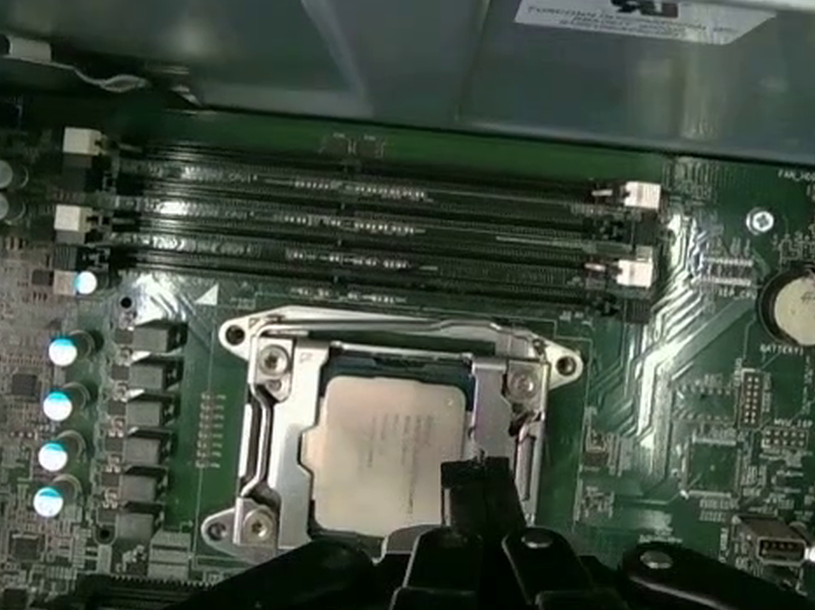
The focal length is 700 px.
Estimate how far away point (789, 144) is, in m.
0.168
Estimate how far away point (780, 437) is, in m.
0.200
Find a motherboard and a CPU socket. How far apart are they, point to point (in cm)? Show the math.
Motherboard: pixel (198, 343), depth ≈ 19.6 cm
CPU socket: pixel (364, 401), depth ≈ 18.9 cm
Offset across the image ≈ 5.0 cm
Depth offset = 19.6 - 18.9 = 0.7 cm
Distance = sqrt(offset across the image^2 + depth offset^2) = sqrt(5.0^2 + 0.7^2) = 5.0 cm
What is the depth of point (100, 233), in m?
0.185
